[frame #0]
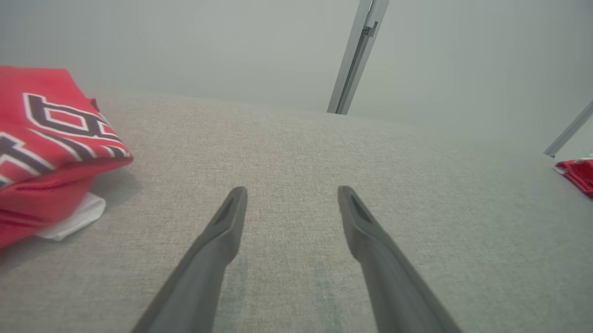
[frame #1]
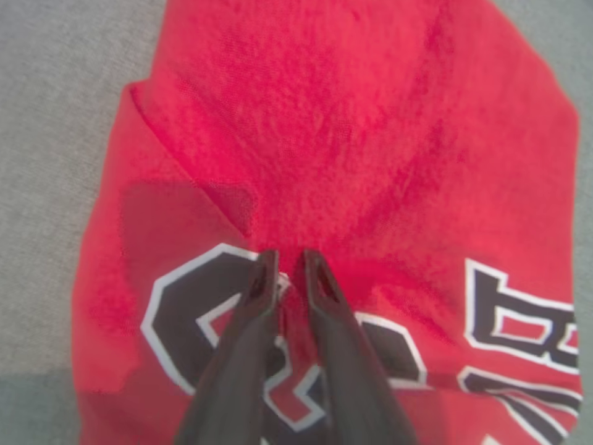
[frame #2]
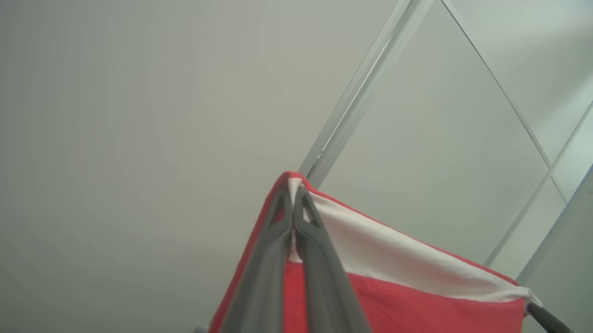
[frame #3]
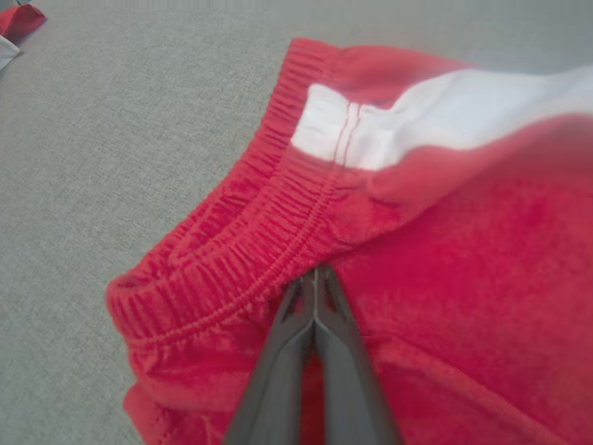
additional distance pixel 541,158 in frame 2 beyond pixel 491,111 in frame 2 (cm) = 17.3
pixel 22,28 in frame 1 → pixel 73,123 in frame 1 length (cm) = 3.7
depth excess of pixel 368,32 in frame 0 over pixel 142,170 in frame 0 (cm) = 39.3
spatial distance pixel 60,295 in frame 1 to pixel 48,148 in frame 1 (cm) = 5.1
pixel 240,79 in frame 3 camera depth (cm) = 17.5
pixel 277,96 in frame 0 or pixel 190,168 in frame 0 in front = pixel 190,168 in frame 0
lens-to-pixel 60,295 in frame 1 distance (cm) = 10.2
